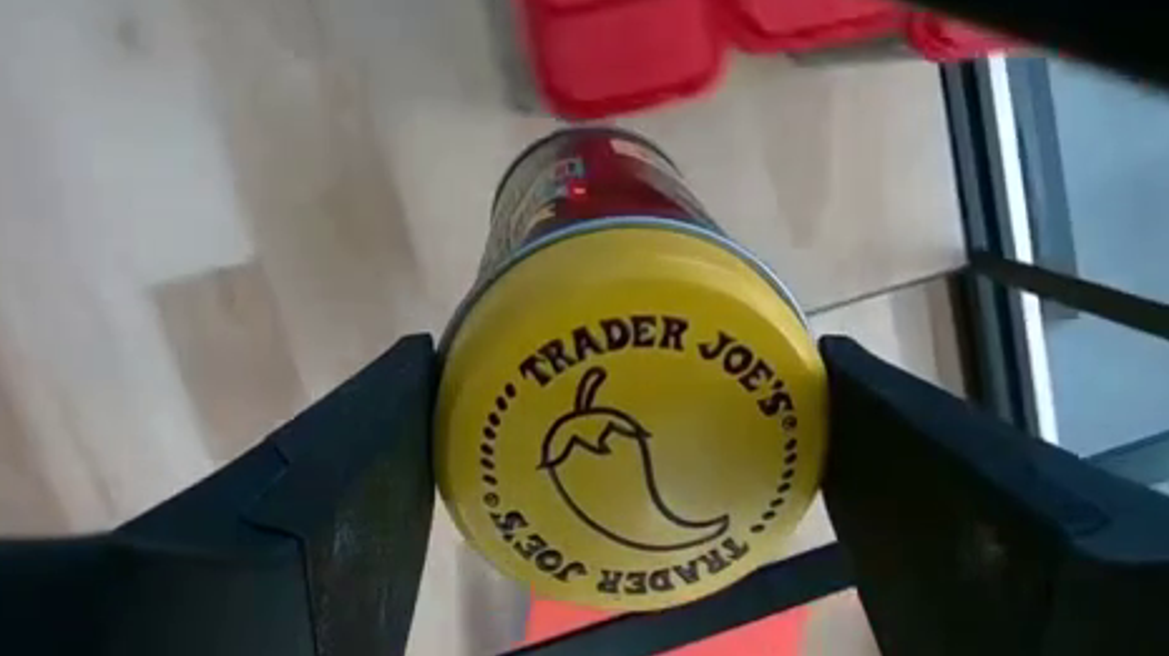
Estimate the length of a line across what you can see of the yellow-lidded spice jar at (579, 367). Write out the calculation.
True size ≈ 4.5 cm
Endpoints: (438, 362), (824, 377)
Size in the image = √((824 - 438)² + (377 - 362)²) = 386 px
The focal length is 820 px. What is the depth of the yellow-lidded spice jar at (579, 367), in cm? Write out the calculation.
Distance from the camera = focal length × true size / size in the image = 820 × 4.5 / 386 = 9.6 cm
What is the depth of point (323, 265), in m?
0.313
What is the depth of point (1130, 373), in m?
0.378
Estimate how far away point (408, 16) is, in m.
0.261
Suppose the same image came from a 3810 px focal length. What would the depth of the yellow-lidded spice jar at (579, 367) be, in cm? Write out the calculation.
Distance from the camera = focal length × true size / size in the image = 3810 × 4.5 / 386 = 44.4 cm
